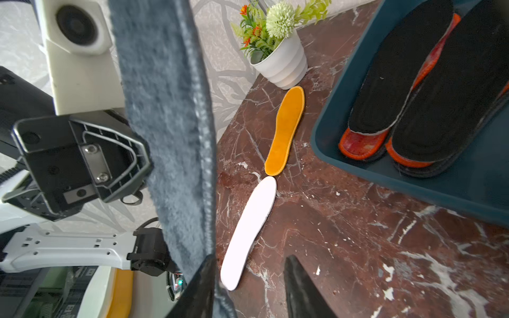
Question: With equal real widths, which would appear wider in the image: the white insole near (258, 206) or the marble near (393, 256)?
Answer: The marble.

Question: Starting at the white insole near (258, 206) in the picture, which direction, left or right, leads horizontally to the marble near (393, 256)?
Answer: Right.

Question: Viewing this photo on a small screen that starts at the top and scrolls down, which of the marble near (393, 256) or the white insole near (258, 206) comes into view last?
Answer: The marble.

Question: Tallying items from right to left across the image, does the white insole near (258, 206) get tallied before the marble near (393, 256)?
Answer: No.

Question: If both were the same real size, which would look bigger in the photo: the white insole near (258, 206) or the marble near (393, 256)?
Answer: The marble.

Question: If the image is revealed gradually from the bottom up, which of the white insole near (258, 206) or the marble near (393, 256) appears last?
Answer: The white insole.

